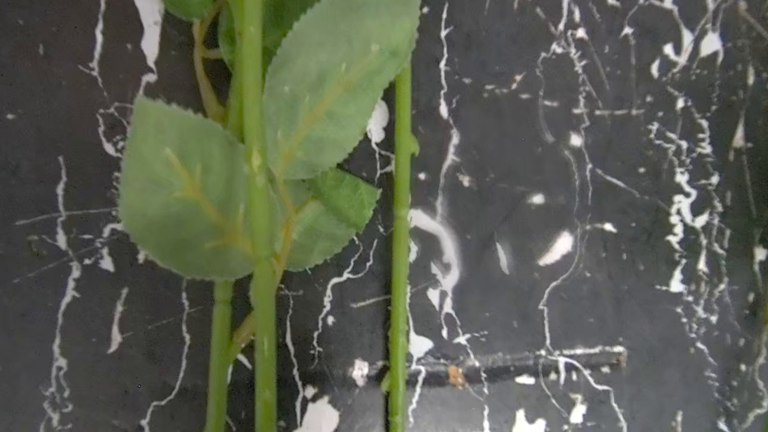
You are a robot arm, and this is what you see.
Question: Could a parallel gripper set to 5 centimeters close around the leaves @ <187, 199>?
Answer: yes

